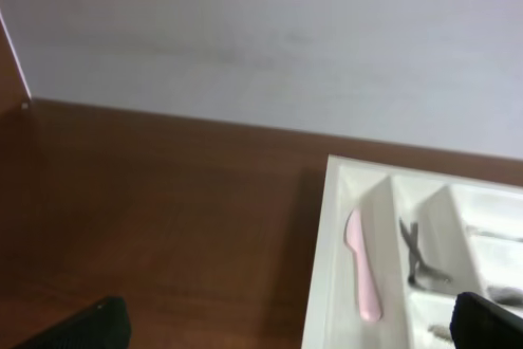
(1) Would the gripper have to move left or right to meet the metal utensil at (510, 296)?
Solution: right
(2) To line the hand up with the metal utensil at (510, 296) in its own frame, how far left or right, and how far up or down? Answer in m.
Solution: 0.253 meters right / 0.212 meters down
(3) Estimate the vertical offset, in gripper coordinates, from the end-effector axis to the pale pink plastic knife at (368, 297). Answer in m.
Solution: 0.204 meters down
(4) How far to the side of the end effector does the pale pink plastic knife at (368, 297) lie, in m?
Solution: 0.084 meters right
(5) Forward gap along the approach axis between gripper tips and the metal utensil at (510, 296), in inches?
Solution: 9.1 inches
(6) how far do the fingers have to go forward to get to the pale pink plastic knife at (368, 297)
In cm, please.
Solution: 22.2 centimeters
